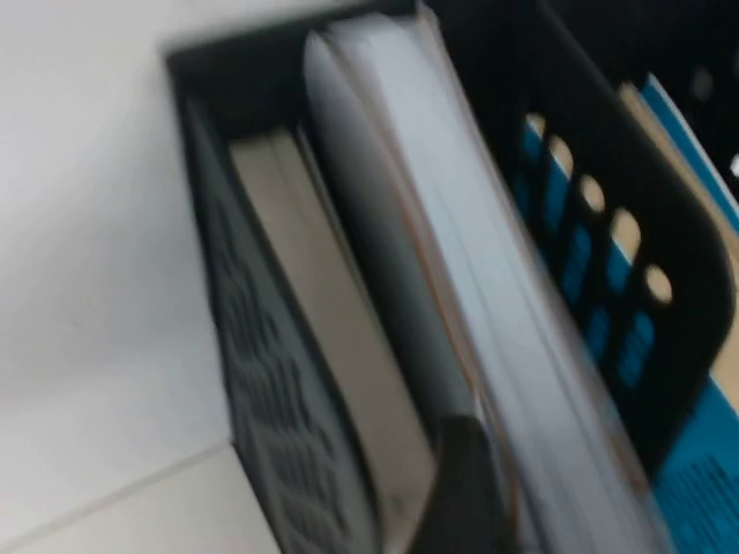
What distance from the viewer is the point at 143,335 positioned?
24.3 cm

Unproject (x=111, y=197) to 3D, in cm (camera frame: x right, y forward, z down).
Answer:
(-6.4, 17.6, -2.2)

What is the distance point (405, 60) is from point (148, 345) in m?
0.155

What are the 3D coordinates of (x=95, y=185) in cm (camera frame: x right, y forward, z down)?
(-6.5, 16.9, -2.4)

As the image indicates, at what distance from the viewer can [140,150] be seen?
166 mm

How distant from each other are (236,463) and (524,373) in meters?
0.288

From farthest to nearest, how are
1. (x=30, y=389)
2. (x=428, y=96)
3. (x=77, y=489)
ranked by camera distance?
(x=77, y=489), (x=30, y=389), (x=428, y=96)

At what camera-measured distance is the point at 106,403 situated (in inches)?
10.87

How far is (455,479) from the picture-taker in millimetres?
90

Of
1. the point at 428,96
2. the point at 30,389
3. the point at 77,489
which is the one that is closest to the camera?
the point at 428,96

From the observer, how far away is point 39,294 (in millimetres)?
196

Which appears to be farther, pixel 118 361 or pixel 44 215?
pixel 118 361

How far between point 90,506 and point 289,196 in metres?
0.265

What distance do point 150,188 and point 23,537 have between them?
0.253m

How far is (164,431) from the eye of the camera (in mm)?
332

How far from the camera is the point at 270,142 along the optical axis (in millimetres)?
172

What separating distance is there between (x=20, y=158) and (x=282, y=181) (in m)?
0.057

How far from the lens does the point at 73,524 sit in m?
0.355

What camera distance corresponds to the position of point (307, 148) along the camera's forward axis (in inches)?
6.75

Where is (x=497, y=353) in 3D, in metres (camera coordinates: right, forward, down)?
(0.023, 0.123, 0.012)

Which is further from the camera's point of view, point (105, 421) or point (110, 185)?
point (105, 421)

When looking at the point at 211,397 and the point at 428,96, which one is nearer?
the point at 428,96
